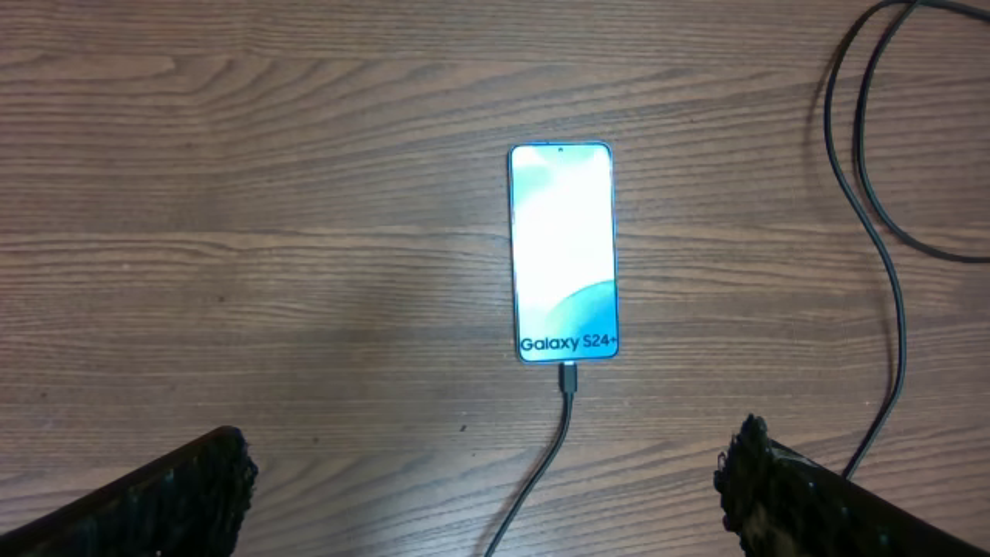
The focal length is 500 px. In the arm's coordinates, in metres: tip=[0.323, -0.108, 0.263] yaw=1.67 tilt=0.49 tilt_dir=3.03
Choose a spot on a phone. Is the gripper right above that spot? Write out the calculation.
Phone: at (562, 191)
Where the gripper would land: (453, 335)
Offset right in the picture: about 0.077 m
Offset up in the picture: about 0.104 m
Picture right, in the arm's axes = (cos(yaw), sin(yaw)) = (cos(1.67), sin(1.67)) = (-0.099, 0.995)
Picture up, in the arm's axes = (-sin(yaw), cos(yaw)) = (-0.995, -0.099)
Move = offset right * picture right + offset up * picture up = 0.077 * (-0.099, 0.995) + 0.104 * (-0.995, -0.099) = (-0.111, 0.066) m
Target = tip + move = (0.323, -0.108) + (-0.111, 0.066) = (0.212, -0.042) m
Distance to move = sqrt((-0.111)^2 + 0.066^2) = 0.129 m
Lined up (within 0.02 m)? 0.129 >= 0.02, so no
